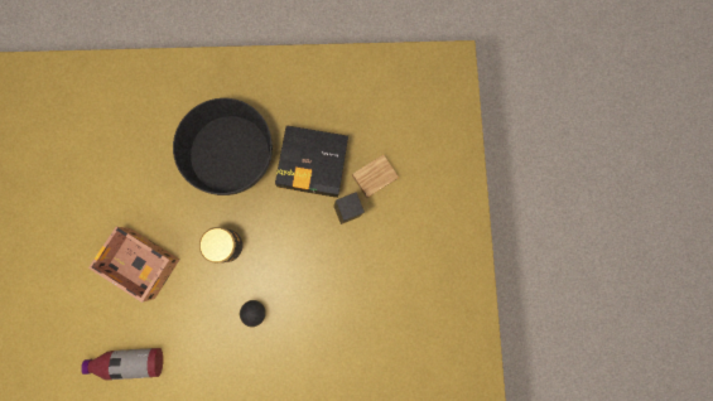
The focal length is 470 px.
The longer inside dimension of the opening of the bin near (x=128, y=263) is 12.2 centimeters.
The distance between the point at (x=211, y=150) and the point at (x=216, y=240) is 23.9 centimeters.
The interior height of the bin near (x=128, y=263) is 7.4 centimeters.
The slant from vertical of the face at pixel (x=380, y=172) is 90°.
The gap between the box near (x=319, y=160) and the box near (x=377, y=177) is 2.4 centimeters.
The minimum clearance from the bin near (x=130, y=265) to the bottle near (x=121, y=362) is 10.1 centimeters.
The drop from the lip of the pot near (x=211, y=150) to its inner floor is 8.8 centimeters.
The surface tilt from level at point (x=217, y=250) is 0°.
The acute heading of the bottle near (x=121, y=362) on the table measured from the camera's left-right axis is 4°.
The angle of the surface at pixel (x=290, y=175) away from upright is 90°.
